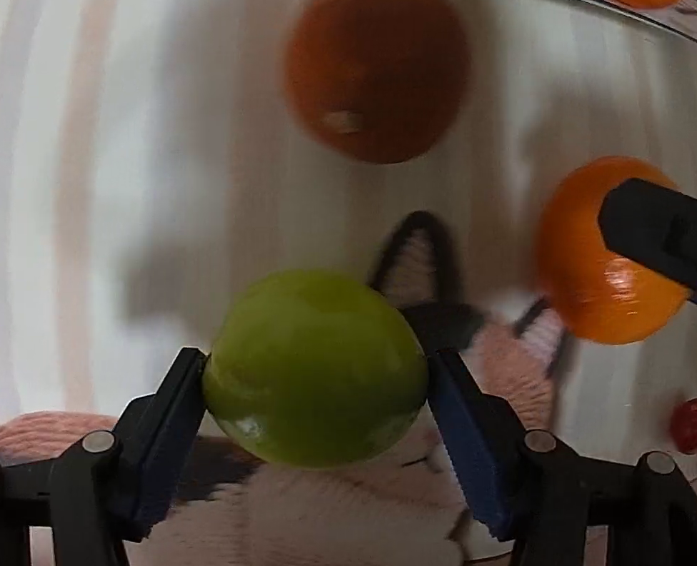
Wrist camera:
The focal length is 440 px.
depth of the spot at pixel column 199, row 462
It's about 14 cm away.
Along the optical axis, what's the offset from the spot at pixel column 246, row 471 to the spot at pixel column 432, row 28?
-5 cm.
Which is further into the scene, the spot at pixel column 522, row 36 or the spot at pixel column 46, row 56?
I'd go with the spot at pixel column 522, row 36.
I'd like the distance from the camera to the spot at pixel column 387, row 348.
10 cm, roughly.
